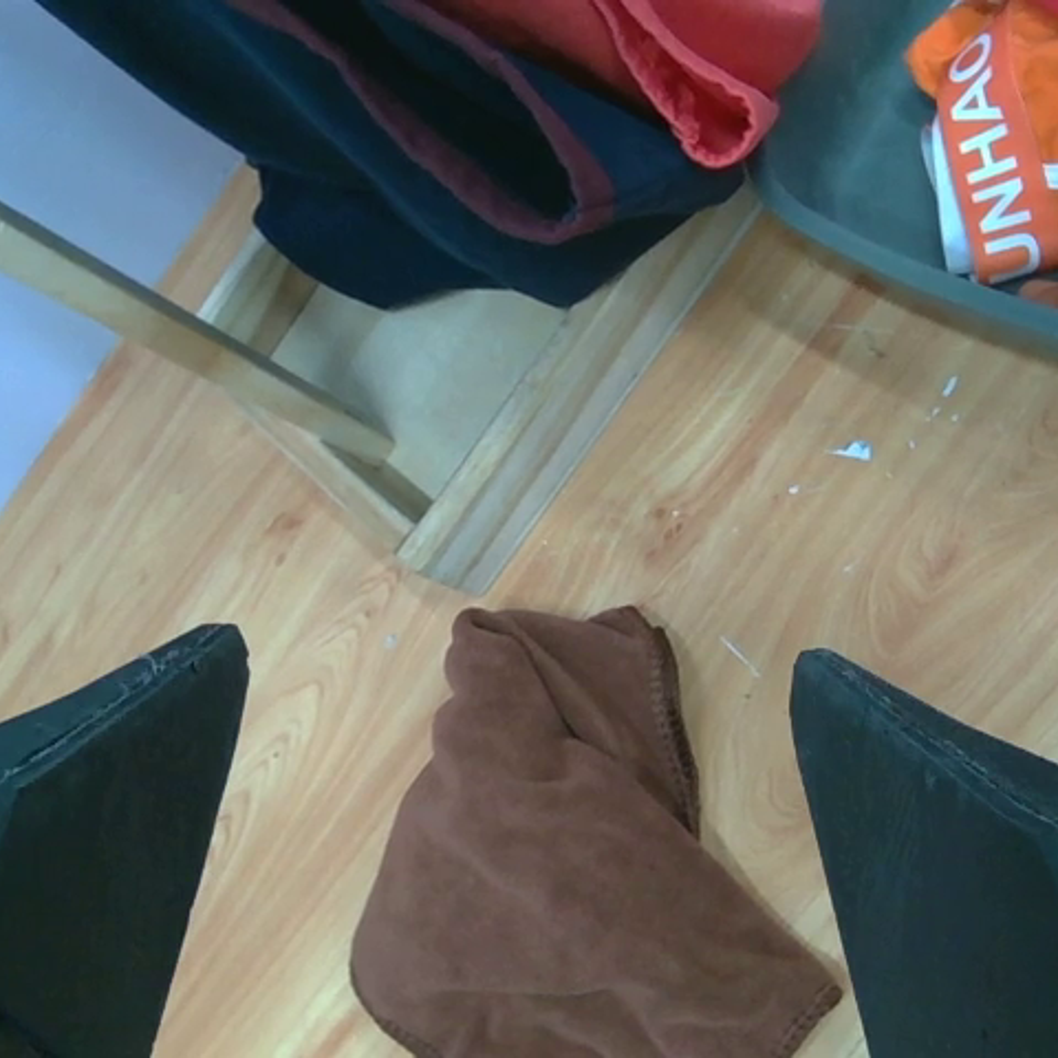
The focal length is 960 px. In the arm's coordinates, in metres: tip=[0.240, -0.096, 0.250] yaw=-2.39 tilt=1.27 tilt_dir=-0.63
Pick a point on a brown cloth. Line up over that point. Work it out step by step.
Brown cloth: at (563, 937)
Where the gripper would land: (868, 789)
Gap right in the picture: about -0.097 m
Gap up in the picture: about -0.051 m
Picture right, in the arm's axes = (cos(yaw), sin(yaw)) = (cos(-2.39), sin(-2.39)) = (-0.731, -0.683)
Picture up, in the arm's axes = (-sin(yaw), cos(yaw)) = (0.683, -0.731)
Move = gap right * picture right + gap up * picture up = -0.097 * (-0.731, -0.683) + (-0.051) * (0.683, -0.731) = (0.036, 0.104) m
Target = tip + move = (0.240, -0.096) + (0.036, 0.104) = (0.276, 0.008) m
Distance to move = sqrt(0.036^2 + 0.104^2) = 0.110 m
Lined up already (within 0.02 m)? 0.110 >= 0.02, so no
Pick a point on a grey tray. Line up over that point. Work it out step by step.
Grey tray: at (836, 166)
Where the gripper would land: (868, 789)
Gap right in the picture: about 0.018 m, ignoring height (the point only appears left of the landing spot because of the viewpoint)
Gap up in the picture: about 0.252 m
Picture right, in the arm's axes = (cos(yaw), sin(yaw)) = (cos(-2.39), sin(-2.39)) = (-0.731, -0.683)
Picture up, in the arm's axes = (-sin(yaw), cos(yaw)) = (0.683, -0.731)
Move = gap right * picture right + gap up * picture up = 0.018 * (-0.731, -0.683) + 0.252 * (0.683, -0.731) = (0.159, -0.197) m
Target = tip + move = (0.240, -0.096) + (0.159, -0.197) = (0.399, -0.293) m
Distance to move = sqrt(0.159^2 + (-0.197)^2) = 0.253 m
Lined up already (within 0.02 m)? 0.253 >= 0.02, so no
